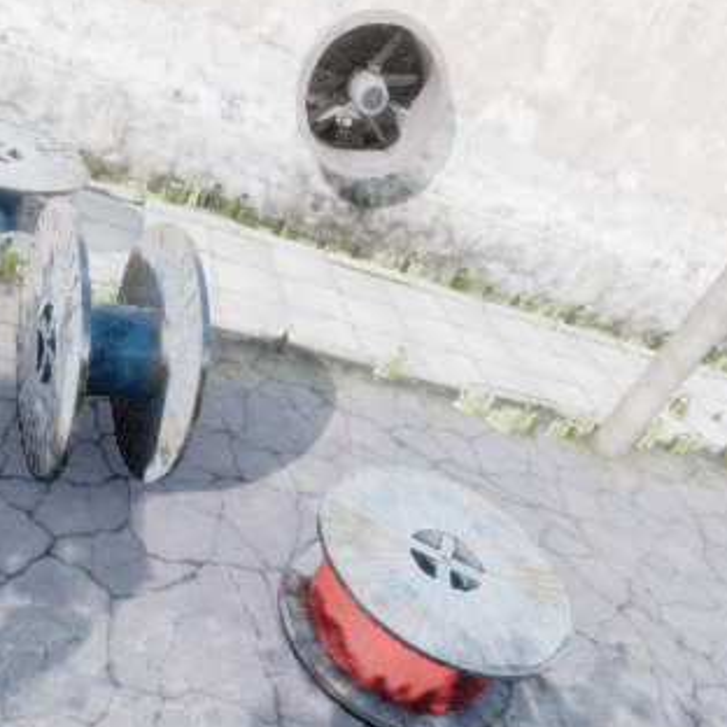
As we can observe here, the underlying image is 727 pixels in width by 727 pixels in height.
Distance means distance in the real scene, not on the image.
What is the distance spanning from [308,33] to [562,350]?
21.3ft

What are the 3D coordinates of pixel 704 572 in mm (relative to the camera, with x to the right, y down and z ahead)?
(3917, 2485, 8981)

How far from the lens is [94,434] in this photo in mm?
6420

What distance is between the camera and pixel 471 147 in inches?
499

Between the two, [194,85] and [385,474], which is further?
[194,85]

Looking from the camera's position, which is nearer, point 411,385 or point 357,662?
point 357,662

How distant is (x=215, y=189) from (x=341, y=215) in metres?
2.12

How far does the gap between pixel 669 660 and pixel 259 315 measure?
19.9 ft

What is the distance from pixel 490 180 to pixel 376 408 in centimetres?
568

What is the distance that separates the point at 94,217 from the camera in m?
10.2

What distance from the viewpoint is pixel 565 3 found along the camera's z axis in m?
11.9

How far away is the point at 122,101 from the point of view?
36.1 feet

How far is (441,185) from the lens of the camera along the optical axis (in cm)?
1288

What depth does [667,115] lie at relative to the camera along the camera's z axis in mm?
13184

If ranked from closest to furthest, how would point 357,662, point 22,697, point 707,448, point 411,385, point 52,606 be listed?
point 22,697 < point 52,606 < point 357,662 < point 411,385 < point 707,448

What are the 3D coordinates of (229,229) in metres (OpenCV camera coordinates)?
(-2.14, -2.01, 11.70)

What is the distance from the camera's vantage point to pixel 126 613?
496 cm

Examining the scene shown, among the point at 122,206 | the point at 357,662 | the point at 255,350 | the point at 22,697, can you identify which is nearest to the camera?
the point at 22,697

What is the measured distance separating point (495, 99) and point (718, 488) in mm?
6680

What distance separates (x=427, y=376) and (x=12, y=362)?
533 centimetres

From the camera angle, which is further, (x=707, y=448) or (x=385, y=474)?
(x=707, y=448)

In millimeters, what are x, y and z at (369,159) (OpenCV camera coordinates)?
(-1, -3063, 12073)

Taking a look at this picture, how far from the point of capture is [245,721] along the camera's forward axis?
466 cm
